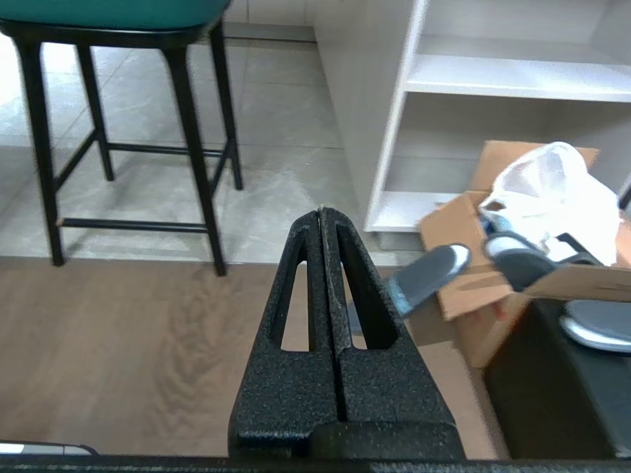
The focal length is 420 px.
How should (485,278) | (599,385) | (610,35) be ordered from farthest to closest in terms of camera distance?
(610,35)
(485,278)
(599,385)

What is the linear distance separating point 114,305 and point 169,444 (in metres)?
0.349

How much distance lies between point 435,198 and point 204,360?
69.1cm

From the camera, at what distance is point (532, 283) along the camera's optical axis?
726 millimetres

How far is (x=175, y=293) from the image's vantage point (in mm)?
948

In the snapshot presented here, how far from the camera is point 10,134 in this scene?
140.0cm

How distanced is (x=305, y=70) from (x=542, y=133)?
1.190 metres

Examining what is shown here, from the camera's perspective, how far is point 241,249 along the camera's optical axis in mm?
1080

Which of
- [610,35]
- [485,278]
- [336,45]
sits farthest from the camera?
[336,45]

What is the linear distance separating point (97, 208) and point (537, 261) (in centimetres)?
107.7

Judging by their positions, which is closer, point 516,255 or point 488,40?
point 516,255

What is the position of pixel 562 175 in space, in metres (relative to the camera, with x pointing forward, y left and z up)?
(0.824, -0.462, 0.116)

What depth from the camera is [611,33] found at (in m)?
1.041

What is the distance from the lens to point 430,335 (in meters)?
0.932

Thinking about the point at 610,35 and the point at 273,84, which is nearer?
the point at 610,35

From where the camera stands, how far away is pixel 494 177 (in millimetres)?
937

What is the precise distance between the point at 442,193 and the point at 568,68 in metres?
0.386

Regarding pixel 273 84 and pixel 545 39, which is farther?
pixel 273 84

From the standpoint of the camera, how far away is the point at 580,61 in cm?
98.8

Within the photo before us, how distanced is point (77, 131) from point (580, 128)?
158.1 cm

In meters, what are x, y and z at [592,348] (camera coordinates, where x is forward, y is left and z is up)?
(0.630, -0.396, -0.161)

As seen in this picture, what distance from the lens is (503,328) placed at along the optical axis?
0.786 m

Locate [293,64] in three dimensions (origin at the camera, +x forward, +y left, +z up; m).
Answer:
(2.134, 0.117, 0.874)
